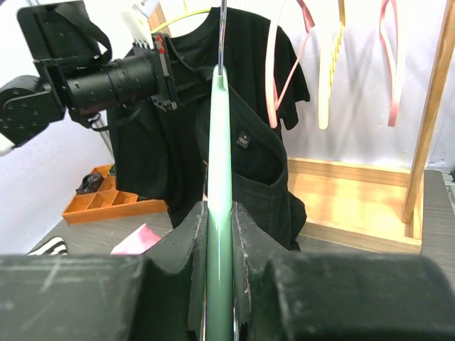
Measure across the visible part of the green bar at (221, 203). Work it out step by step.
Actual size ≈ 1.1 cm
Edge pixels: (207, 203), (232, 203)
Size in pixels = 232 - 207 = 25 px
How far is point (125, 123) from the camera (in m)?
0.563
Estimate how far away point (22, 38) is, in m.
0.850
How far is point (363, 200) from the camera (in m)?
0.704
